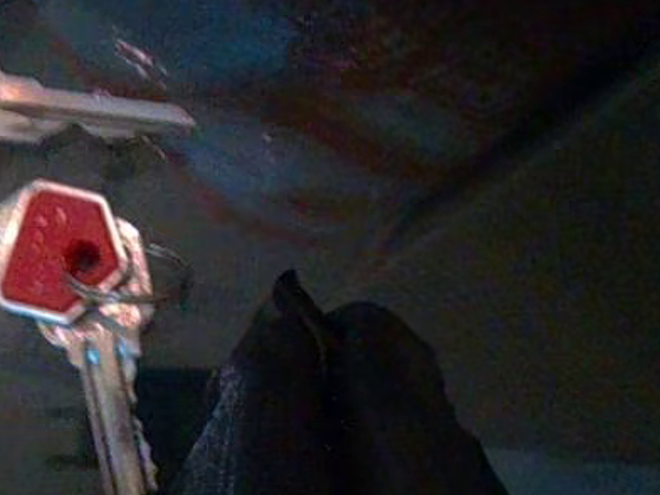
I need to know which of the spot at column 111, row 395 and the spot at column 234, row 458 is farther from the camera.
the spot at column 111, row 395

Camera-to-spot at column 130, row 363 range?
roughly 124 mm

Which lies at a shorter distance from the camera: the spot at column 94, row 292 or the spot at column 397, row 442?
the spot at column 397, row 442

